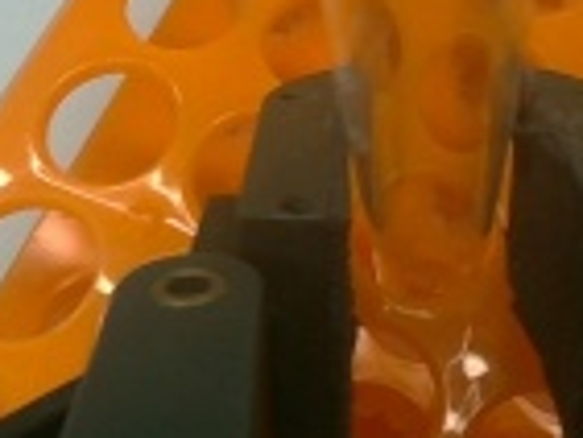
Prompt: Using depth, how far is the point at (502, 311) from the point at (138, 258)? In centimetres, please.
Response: 4.6 centimetres

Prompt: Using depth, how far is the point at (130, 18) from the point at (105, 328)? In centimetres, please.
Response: 7.7 centimetres

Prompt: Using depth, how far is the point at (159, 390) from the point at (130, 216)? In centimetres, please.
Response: 5.7 centimetres

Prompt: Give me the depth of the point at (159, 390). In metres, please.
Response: Roughly 0.063 metres.

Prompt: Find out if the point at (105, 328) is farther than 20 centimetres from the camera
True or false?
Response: false

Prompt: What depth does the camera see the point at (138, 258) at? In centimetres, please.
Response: Maybe 11.5 centimetres.

